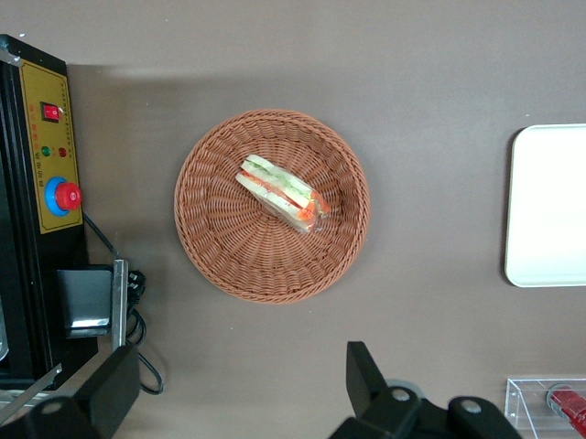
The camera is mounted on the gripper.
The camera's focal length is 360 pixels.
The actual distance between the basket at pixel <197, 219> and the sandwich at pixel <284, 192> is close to 7 inches.
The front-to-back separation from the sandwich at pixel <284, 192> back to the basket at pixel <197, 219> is 4 inches.
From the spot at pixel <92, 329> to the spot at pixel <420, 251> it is 22 inches.
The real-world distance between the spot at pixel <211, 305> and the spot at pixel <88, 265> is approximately 8 inches.
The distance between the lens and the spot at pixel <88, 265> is 22 inches.
